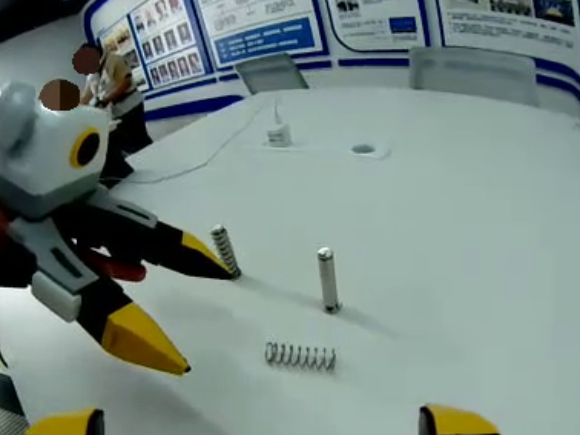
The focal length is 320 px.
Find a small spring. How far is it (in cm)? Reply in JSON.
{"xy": [289, 355], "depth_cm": 23.3}
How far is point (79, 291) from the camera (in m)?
0.142
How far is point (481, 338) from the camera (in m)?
0.199
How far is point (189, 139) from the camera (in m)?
0.838
